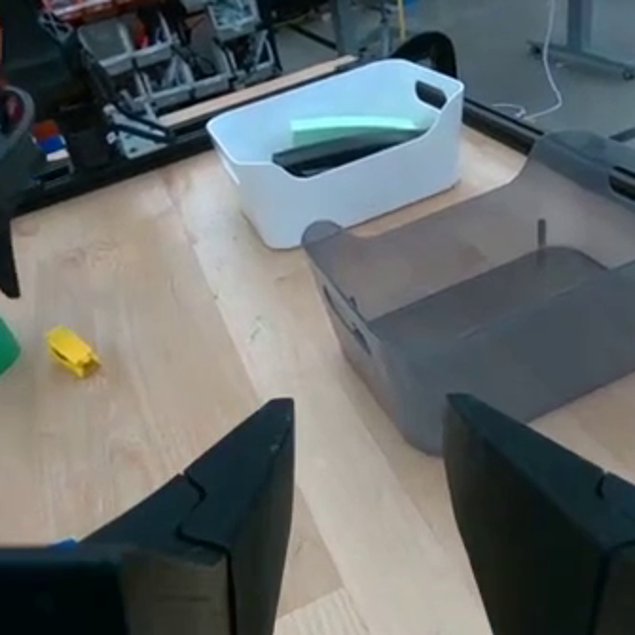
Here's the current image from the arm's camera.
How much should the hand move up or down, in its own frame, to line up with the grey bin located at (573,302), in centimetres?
The up/down offset of the grey bin located at (573,302) from the tool axis, in gripper coordinates, is 3.7 centimetres down.

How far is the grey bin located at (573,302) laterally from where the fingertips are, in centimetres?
10.9 centimetres right to line up with the grey bin located at (573,302).

